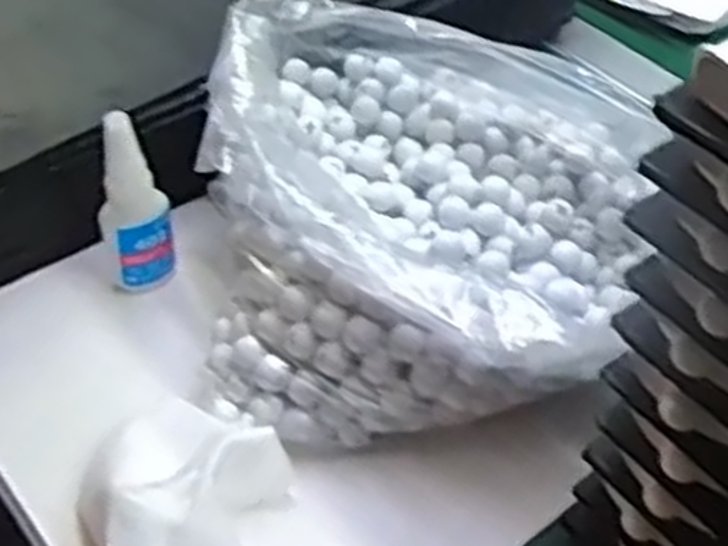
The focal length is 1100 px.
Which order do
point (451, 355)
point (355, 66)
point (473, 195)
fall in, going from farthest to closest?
point (355, 66) > point (473, 195) > point (451, 355)

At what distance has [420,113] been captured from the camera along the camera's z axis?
1.996ft

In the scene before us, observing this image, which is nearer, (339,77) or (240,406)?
(240,406)

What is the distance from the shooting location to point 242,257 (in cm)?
52.4

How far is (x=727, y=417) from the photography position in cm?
37.6

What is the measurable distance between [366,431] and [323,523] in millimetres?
46

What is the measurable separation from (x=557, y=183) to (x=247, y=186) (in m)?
0.166

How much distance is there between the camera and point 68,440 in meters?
0.617

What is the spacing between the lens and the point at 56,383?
608 mm

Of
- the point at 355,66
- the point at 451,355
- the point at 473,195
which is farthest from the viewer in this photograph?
the point at 355,66

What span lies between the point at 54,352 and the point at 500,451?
0.817 ft

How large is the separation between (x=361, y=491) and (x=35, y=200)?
23.0 cm

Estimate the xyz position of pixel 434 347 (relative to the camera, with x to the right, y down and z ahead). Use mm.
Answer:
(31, 33, 480)

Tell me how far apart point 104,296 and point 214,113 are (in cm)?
13.0

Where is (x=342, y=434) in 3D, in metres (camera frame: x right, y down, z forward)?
(-0.010, 0.074, 0.513)

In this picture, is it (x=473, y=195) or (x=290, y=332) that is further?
(x=473, y=195)

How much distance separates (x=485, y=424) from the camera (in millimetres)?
525

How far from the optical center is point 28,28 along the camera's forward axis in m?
0.696

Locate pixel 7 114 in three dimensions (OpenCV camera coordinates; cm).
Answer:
(-19.2, -8.6, 60.3)

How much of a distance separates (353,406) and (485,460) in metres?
0.068

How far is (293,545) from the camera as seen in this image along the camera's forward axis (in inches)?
19.14

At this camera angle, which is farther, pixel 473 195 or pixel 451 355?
pixel 473 195

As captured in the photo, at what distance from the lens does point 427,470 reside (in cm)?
51.5
